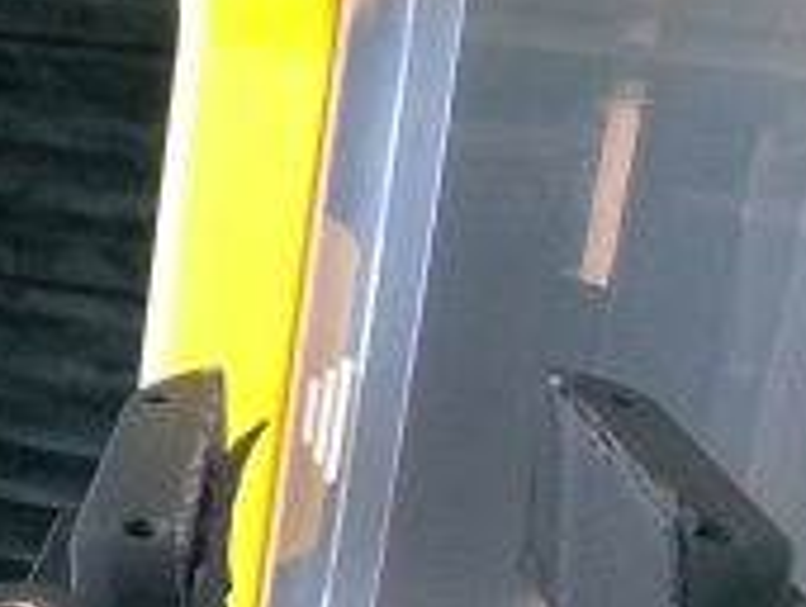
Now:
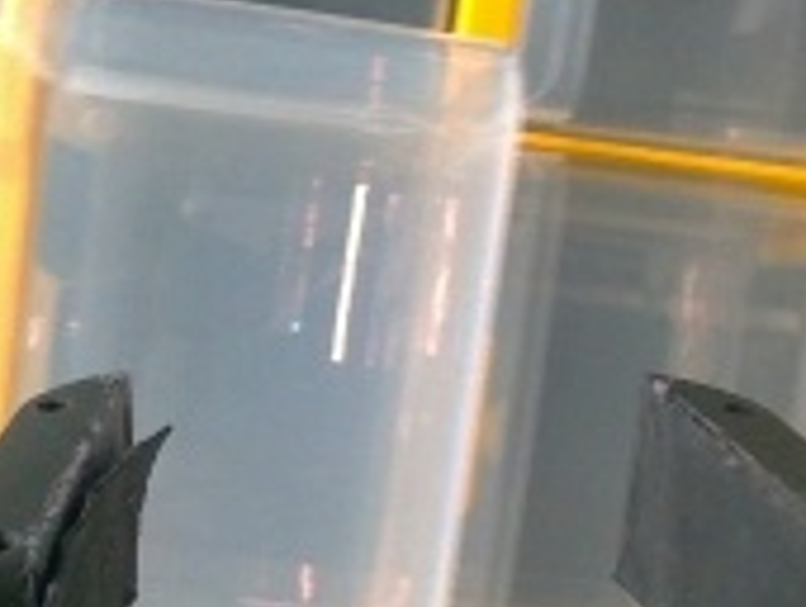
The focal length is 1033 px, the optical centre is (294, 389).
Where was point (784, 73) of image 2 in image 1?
out of view
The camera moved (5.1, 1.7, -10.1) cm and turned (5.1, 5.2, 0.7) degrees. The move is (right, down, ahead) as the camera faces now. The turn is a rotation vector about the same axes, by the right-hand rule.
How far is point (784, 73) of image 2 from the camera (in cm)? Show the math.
Match in image 1: out of view, so can't triangulate
Depth ≈ 21.4 cm
